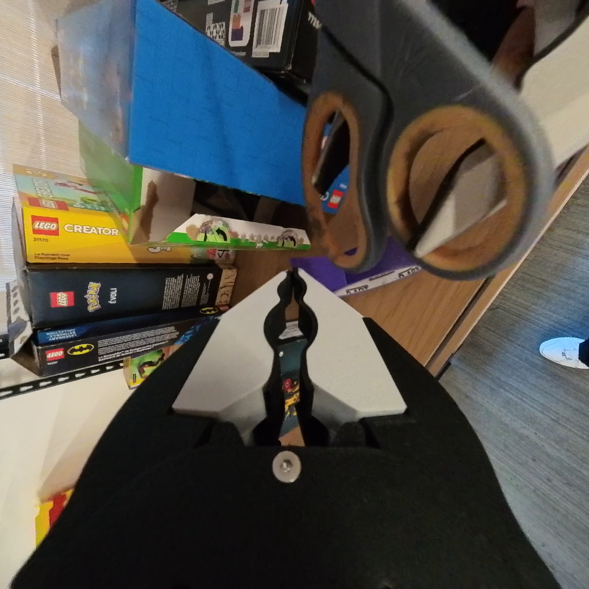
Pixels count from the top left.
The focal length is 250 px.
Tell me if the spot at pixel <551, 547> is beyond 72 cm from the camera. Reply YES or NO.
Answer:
YES
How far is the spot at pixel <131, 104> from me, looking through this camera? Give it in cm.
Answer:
13.2 cm
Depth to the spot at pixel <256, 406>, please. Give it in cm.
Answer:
7.0 cm
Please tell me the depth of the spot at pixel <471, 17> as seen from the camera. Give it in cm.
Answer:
8.5 cm
